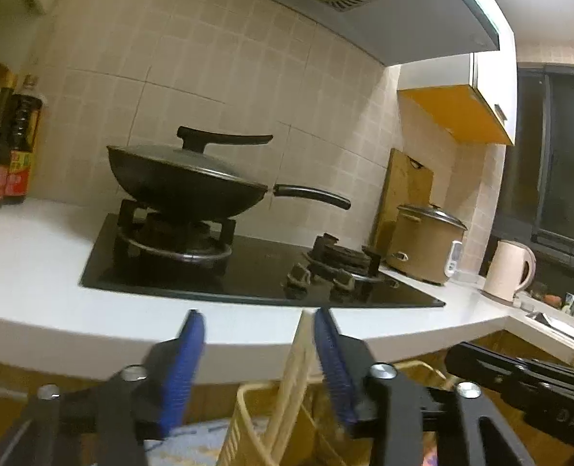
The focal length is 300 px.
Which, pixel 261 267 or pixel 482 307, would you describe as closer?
pixel 261 267

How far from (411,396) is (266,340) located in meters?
0.232

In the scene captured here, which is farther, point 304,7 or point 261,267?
point 304,7

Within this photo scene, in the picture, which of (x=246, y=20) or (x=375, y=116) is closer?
(x=246, y=20)

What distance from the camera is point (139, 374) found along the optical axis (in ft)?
0.242

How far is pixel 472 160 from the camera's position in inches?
50.47

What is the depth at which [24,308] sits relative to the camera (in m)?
0.177

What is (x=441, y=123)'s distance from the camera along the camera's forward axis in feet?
4.023

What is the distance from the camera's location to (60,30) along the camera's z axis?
48.1 cm

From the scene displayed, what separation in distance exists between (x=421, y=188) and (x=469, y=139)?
43.6 cm

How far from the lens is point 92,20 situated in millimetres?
522

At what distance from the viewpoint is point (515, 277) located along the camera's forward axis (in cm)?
92.1

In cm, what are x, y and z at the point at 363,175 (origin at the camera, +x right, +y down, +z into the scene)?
(28.9, -21.7, 108.5)

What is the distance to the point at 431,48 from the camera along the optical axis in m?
0.776

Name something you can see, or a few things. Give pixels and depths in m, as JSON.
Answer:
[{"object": "lidded wok", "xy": [188, 184], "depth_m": 0.409}, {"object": "black hob", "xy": [261, 276], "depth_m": 0.480}, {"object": "rice cooker", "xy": [425, 242], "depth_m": 0.911}, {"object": "kettle", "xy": [507, 271], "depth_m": 0.939}]

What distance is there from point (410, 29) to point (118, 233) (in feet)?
3.251

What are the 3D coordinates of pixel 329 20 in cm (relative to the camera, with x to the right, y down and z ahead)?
(16.1, -72.5, 82.0)

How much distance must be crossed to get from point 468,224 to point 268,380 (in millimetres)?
1360
